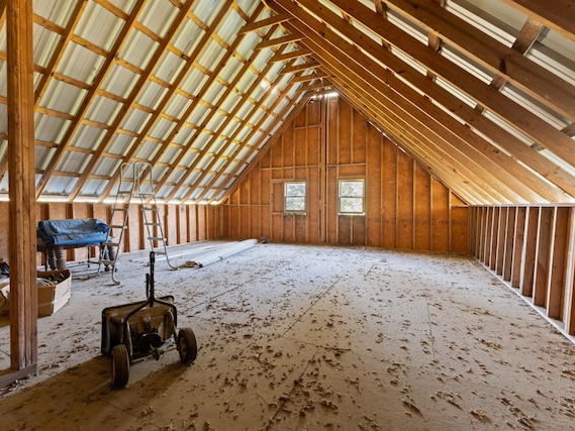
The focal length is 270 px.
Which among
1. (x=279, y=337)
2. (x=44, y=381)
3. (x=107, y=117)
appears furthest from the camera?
(x=107, y=117)

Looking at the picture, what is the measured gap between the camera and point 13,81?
6.37 feet

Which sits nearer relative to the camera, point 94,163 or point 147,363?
point 147,363

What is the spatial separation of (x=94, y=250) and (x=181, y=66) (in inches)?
190

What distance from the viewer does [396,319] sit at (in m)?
3.22

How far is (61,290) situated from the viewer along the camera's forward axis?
330 cm

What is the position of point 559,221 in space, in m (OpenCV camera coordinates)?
(3.14, 0.07, 3.30)

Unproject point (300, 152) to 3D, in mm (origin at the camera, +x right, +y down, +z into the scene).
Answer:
(458, -2254, 9818)

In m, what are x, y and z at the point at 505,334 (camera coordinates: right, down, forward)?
(2.25, 1.23, 2.92)

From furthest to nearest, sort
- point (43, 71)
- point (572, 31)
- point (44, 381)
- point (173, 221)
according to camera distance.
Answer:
point (173, 221) > point (43, 71) > point (44, 381) > point (572, 31)

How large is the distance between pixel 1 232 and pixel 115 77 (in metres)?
3.78

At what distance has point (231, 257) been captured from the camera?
6983mm

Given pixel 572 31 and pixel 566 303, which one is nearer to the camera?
pixel 572 31

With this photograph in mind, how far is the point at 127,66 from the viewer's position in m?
4.60

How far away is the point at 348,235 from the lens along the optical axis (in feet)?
30.4

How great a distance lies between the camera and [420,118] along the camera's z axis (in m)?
3.70

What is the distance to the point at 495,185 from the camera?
420 centimetres

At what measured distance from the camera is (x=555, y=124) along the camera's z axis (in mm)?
2170

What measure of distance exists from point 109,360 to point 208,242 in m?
7.68

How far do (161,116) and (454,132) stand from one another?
17.9ft

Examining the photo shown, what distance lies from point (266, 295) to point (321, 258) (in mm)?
3177

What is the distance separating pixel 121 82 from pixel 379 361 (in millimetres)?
5898

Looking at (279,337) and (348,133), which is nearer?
(279,337)
